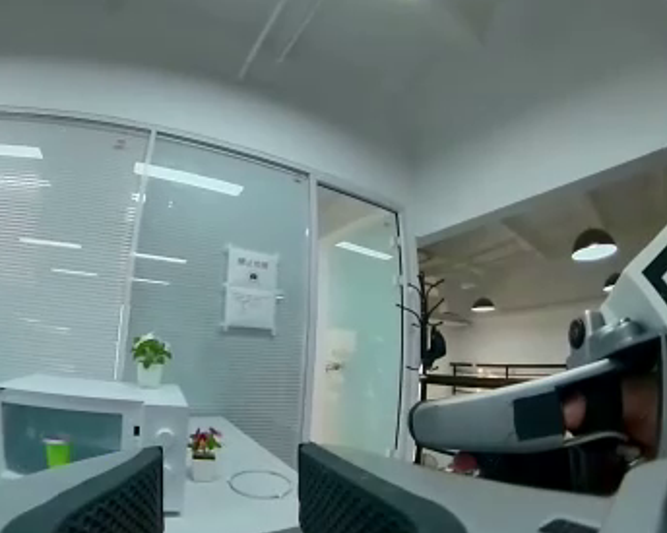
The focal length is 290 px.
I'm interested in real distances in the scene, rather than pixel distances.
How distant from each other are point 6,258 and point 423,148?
348.1 cm

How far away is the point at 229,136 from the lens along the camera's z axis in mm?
1910

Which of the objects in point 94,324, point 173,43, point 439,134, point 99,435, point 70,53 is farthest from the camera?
point 439,134

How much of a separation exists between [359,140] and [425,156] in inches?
27.54

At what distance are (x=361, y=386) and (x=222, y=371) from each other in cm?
112.6

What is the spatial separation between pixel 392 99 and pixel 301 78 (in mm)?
1073

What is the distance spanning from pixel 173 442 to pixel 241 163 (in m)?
1.818

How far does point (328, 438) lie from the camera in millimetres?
1883

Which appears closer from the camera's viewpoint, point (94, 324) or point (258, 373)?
point (94, 324)

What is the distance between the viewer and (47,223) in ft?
3.462

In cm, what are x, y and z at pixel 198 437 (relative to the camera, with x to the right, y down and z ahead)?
(-35.9, 49.1, 68.5)

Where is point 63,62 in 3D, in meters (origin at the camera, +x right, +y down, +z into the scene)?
(-1.653, -1.513, 1.251)

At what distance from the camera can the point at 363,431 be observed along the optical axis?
2.103 meters

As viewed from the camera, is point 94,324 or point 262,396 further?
point 262,396

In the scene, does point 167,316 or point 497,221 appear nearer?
point 167,316

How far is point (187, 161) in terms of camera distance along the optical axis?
166.0 centimetres

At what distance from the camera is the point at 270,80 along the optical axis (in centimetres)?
229.4

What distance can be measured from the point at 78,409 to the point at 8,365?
3.502ft

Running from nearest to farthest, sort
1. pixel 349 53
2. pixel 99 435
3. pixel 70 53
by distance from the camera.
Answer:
pixel 99 435 < pixel 70 53 < pixel 349 53

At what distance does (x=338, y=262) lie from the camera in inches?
89.41

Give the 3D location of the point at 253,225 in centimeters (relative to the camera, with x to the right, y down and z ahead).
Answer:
(-50.1, -27.1, 184.1)

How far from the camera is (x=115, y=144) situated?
139.0 centimetres

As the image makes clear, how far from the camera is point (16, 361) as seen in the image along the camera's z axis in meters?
0.807
